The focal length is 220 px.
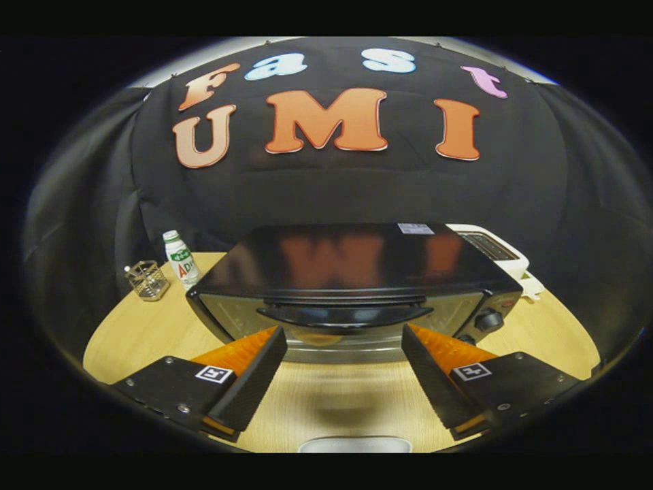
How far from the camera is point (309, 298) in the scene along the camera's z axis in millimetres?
192

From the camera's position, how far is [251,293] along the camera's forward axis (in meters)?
0.198

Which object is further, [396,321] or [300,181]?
[300,181]

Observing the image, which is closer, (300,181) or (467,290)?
(467,290)

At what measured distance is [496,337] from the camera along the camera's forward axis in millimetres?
292

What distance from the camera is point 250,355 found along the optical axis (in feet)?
0.343

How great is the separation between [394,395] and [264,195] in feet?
2.328

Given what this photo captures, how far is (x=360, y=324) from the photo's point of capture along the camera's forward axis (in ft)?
0.545

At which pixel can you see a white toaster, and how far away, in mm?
[502,251], 346 mm

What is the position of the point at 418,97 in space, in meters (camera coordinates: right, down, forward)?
(0.269, -0.531, 0.493)

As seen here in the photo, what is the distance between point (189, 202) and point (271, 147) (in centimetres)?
42.1

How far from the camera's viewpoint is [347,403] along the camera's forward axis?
0.225 m

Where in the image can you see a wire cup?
(149, 279)

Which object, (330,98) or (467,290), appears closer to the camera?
(467,290)

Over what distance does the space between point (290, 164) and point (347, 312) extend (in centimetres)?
60.4

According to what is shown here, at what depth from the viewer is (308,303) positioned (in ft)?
0.623

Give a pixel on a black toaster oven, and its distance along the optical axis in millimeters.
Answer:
(352,273), 229 millimeters

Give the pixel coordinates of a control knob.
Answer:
[488, 319]

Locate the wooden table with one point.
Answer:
[142,334]

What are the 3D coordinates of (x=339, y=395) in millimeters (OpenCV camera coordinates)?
(12, 237, 240)

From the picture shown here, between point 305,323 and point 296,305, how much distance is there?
0.082ft

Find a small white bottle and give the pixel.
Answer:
(181, 257)

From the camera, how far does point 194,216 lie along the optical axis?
0.775 metres
